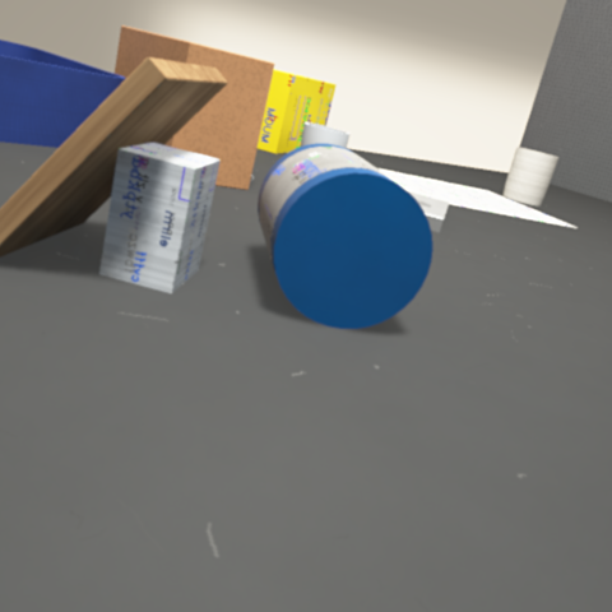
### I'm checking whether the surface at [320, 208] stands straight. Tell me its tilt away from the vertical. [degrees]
about 0°

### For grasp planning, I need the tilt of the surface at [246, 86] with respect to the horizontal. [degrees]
about 90°

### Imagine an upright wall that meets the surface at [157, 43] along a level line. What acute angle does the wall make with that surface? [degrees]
about 0°

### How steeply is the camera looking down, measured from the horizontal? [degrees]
about 18°

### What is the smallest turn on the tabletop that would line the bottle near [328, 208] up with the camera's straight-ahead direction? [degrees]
about 12°

